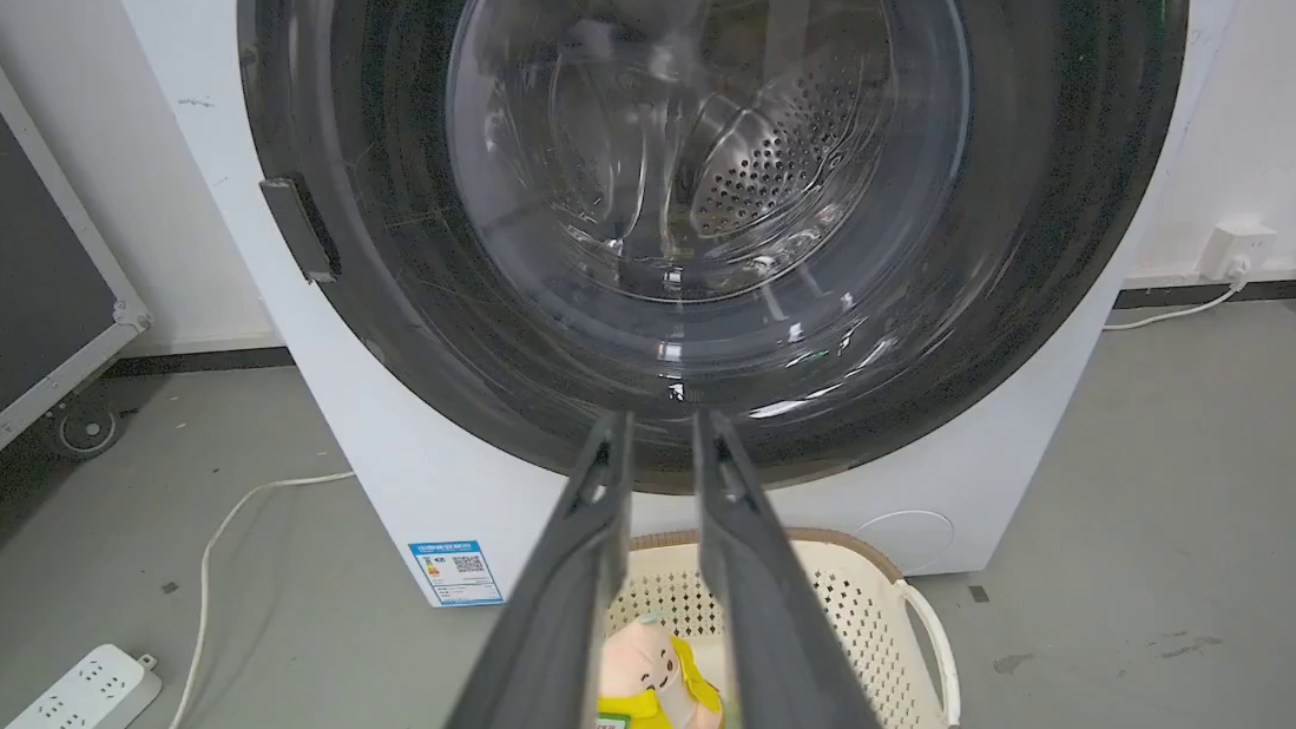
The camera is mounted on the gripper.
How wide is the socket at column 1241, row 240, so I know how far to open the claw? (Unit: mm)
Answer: 100 millimetres
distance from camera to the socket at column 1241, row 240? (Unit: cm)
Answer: 92.3 centimetres
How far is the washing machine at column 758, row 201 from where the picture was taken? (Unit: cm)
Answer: 40.6 centimetres
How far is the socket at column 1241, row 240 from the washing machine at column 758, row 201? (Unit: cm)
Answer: 105.2 centimetres
